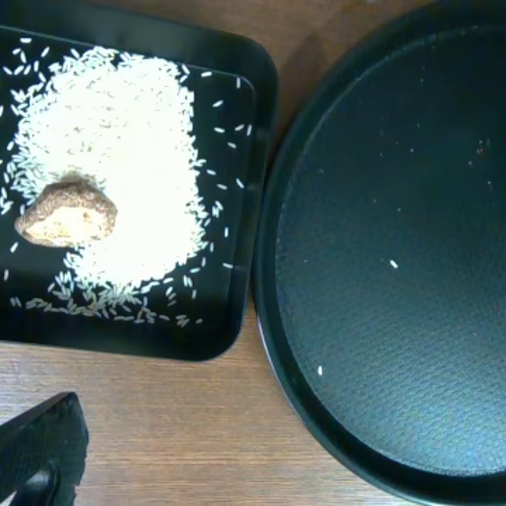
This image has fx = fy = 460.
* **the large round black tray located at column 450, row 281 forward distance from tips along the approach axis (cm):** 21.9
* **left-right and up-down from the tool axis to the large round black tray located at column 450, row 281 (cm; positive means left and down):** [-10.1, 9.1]
